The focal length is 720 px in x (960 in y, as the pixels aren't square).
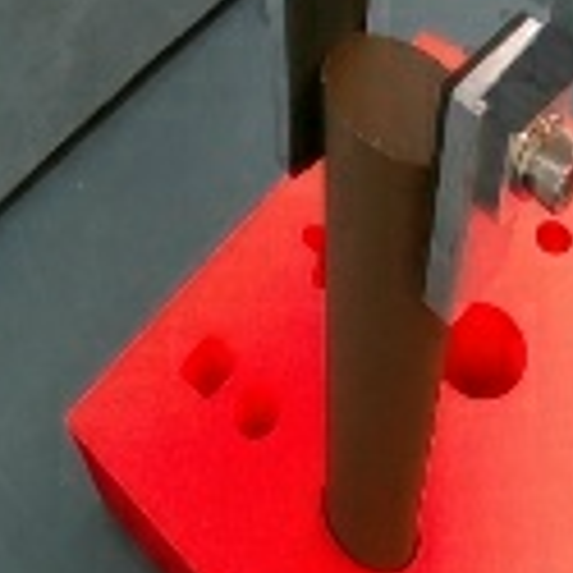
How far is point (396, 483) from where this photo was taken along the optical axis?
0.671 ft

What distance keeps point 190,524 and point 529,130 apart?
17.0 centimetres

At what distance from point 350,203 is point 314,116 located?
0.020m

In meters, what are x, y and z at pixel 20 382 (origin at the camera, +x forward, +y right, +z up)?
(0.342, -0.123, -0.034)

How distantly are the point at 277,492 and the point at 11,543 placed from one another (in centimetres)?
12.6

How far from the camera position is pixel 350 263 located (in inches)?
6.22

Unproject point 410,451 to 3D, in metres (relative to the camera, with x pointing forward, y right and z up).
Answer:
(0.196, 0.034, -0.034)

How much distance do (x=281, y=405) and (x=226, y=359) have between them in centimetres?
3.7

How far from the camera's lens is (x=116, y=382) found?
0.277 m

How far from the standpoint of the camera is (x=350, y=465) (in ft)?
0.672

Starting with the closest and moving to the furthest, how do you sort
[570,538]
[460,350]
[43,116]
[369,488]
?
[369,488] < [570,538] < [460,350] < [43,116]

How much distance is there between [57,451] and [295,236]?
5.02 inches

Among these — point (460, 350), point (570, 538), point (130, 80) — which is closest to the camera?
point (570, 538)

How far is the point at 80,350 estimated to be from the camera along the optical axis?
1.142 feet

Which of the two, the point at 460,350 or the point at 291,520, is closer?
the point at 291,520

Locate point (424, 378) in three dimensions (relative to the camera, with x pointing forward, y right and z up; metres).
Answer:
(0.178, 0.035, -0.017)

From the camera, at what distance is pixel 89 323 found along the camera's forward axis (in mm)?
356

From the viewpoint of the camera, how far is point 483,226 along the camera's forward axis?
0.128m

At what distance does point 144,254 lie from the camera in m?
0.376

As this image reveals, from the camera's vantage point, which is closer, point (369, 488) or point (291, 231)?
point (369, 488)

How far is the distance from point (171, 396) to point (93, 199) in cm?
15.5

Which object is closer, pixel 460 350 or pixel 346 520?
pixel 346 520

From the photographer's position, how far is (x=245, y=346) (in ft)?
0.920
